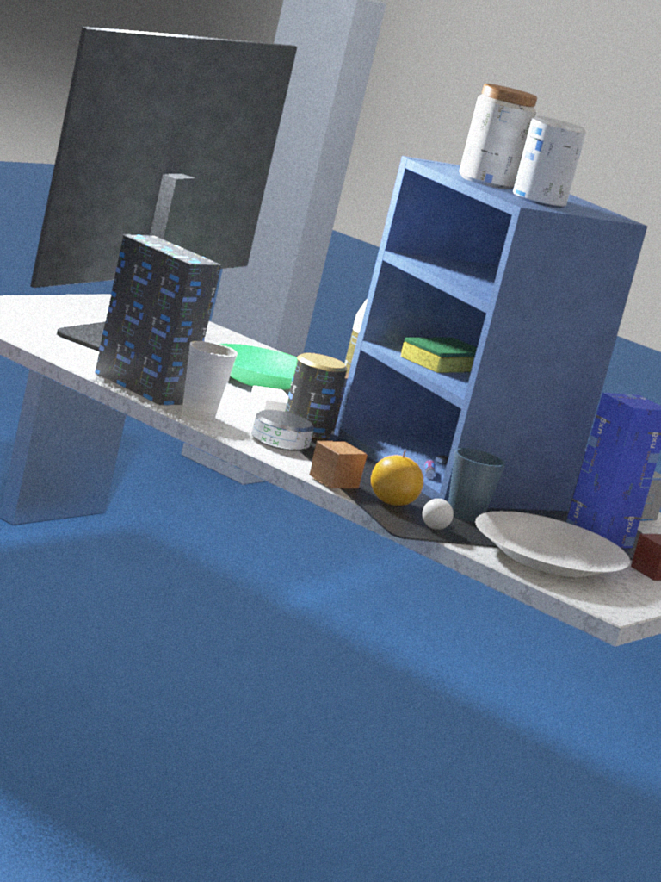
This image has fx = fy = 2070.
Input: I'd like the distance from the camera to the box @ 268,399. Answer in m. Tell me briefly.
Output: Close to 3.06 metres.
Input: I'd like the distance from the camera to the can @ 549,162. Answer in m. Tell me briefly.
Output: Close to 2.76 metres.
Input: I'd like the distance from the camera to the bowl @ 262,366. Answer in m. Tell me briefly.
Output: Close to 3.31 metres.
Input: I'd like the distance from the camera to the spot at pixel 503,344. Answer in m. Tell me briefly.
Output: Close to 2.77 metres.
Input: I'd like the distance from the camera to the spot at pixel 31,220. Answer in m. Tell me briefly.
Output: Close to 7.31 metres.
